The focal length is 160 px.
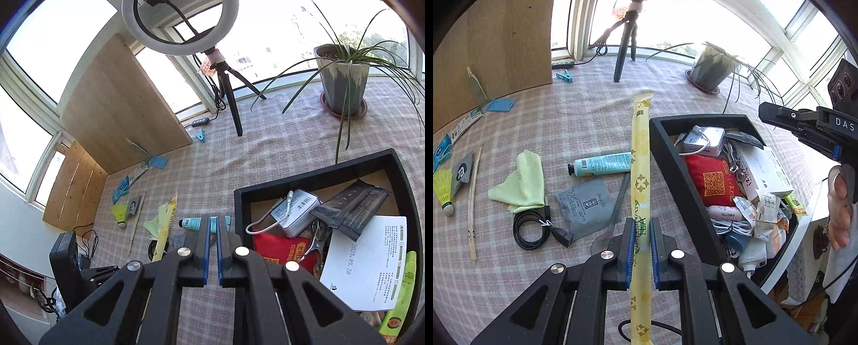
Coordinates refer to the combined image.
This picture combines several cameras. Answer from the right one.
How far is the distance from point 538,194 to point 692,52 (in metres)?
0.668

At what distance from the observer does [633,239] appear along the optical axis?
9.6 centimetres

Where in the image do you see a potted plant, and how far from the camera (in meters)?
[712,66], 0.336 meters

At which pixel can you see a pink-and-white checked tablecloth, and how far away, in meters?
[582, 127], 0.263 meters

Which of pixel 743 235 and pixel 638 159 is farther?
pixel 743 235

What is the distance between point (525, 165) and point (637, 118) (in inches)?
7.76

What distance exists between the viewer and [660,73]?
406 mm

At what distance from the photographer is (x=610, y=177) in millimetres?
241

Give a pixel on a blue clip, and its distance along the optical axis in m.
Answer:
(565, 76), 0.292 m

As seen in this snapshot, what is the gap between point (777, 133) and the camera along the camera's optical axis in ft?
1.716

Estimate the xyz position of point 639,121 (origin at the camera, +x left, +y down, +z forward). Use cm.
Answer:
(0.3, -5.1, 13.5)

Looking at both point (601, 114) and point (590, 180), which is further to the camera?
point (601, 114)

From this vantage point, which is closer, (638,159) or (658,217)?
(638,159)

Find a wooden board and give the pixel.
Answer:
(494, 45)

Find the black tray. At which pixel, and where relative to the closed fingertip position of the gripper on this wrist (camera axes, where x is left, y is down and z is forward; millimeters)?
(672,170), offset (-43, -49, 105)

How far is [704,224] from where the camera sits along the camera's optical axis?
198 millimetres

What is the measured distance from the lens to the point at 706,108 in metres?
0.388

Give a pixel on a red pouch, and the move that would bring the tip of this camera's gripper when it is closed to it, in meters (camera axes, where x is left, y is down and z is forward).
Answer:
[712, 180], offset (-0.100, -0.034, 0.090)

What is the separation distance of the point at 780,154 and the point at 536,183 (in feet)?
2.369

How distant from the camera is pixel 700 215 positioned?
20.3 cm

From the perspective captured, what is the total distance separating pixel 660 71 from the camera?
0.407 m

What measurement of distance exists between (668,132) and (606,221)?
0.617 feet

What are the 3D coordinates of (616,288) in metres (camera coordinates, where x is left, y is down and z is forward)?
(0.012, 0.050, 0.062)
